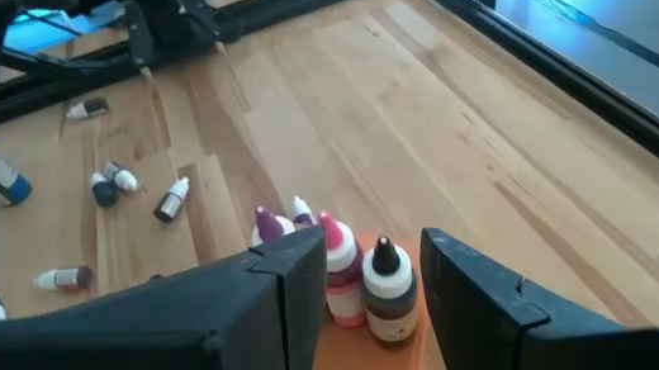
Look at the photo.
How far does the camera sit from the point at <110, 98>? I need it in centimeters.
Somewhere near 55.7 cm.
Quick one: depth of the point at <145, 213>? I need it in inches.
Around 16.4 in.
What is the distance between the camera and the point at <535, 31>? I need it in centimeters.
It's 198.2 cm away.
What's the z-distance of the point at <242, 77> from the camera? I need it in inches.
Roughly 21.2 in from the viewpoint.
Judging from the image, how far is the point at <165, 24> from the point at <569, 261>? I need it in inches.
Roughly 21.6 in in a straight line.
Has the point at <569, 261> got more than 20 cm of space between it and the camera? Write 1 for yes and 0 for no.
1
